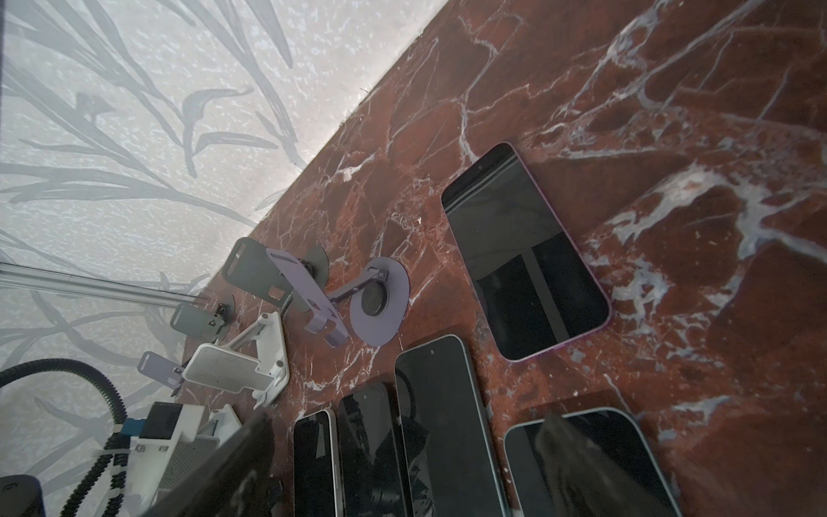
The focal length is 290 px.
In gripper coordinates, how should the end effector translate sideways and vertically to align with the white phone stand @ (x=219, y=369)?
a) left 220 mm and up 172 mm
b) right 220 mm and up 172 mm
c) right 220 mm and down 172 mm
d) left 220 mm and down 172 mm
d) left 220 mm and down 172 mm
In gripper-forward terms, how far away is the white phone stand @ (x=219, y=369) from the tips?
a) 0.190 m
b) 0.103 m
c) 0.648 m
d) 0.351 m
a) 0.190 m
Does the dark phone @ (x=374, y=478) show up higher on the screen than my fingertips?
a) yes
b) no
b) no
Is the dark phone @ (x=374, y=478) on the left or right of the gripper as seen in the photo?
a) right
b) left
b) left
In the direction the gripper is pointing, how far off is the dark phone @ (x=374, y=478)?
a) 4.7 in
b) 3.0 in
b) 3.0 in
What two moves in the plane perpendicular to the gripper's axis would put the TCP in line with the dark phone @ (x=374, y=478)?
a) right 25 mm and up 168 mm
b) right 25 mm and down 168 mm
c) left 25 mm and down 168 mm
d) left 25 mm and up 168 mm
c) left 25 mm and down 168 mm
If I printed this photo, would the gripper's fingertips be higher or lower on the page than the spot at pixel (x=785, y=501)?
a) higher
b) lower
a) higher
